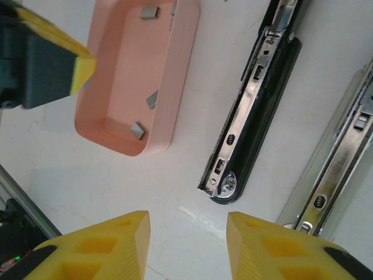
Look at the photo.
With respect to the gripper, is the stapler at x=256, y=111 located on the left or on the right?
Confirmed: right.
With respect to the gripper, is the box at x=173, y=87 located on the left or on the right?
Confirmed: left.
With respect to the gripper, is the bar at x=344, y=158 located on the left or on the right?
Confirmed: right.
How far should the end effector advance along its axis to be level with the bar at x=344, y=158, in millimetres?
52 mm more.
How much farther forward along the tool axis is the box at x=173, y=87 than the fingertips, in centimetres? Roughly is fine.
The box at x=173, y=87: 15 cm.
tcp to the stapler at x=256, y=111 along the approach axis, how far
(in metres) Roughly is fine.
That'd be 0.11 m.
